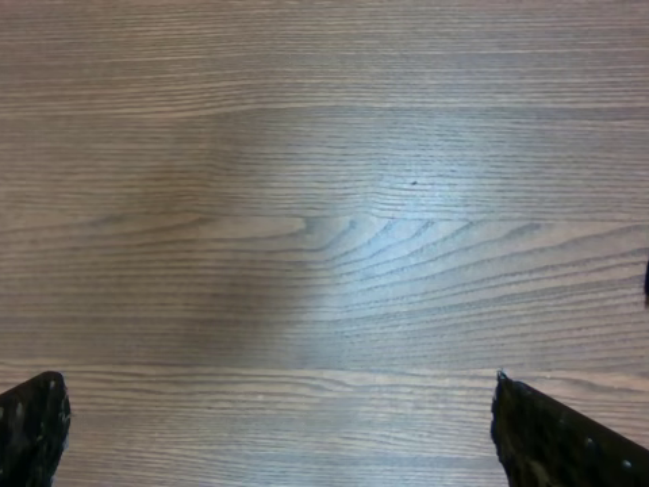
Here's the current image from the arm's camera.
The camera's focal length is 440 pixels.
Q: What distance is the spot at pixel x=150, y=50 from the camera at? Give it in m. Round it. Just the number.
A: 0.34
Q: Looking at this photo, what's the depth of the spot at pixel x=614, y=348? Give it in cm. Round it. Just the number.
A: 37
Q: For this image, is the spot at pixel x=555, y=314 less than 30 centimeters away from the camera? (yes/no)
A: no
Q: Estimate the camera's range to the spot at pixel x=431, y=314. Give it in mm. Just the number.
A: 363
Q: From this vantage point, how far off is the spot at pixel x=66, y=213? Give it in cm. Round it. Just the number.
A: 34
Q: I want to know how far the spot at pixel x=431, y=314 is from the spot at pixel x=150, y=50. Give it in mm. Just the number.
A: 311
